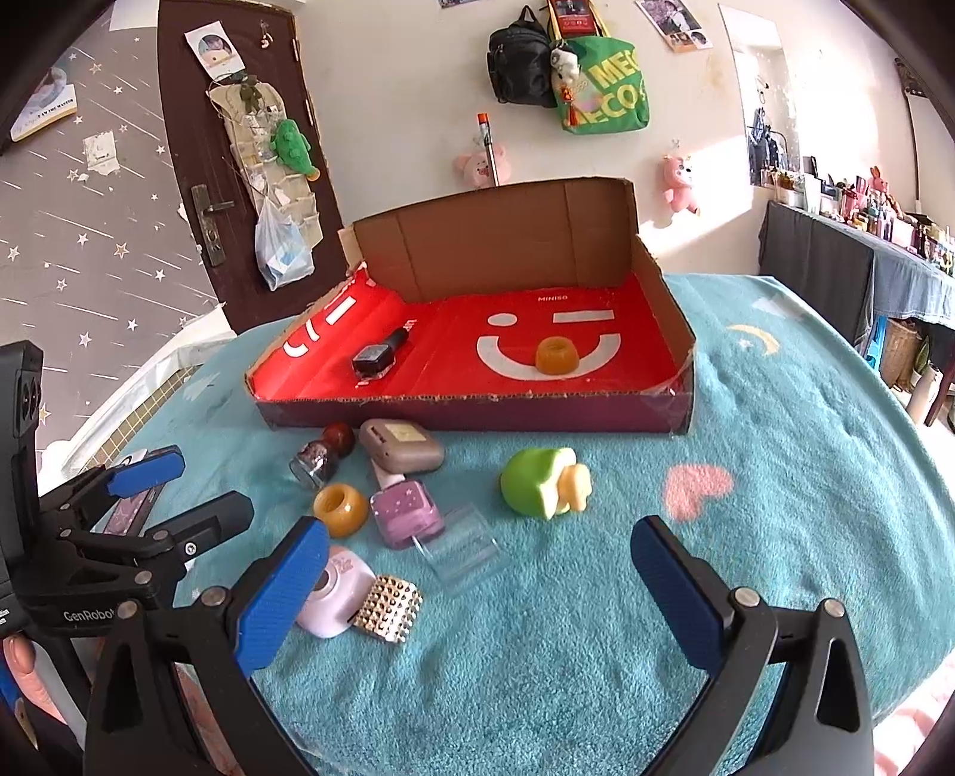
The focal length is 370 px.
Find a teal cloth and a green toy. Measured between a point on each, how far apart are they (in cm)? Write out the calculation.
Teal cloth: at (555, 669), depth ≈ 13.0 cm
Green toy: at (545, 483), depth ≈ 18.0 cm
Offset in the image plane ≈ 7.7 cm
Depth offset = 18.0 - 13.0 = 5.0 cm
Straight-line distance = √(offset in the image plane² + depth offset²) = √(7.7² + 5.0²) = 9.2 cm
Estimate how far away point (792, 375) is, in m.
0.235
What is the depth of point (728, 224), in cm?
109.4
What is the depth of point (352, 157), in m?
1.189
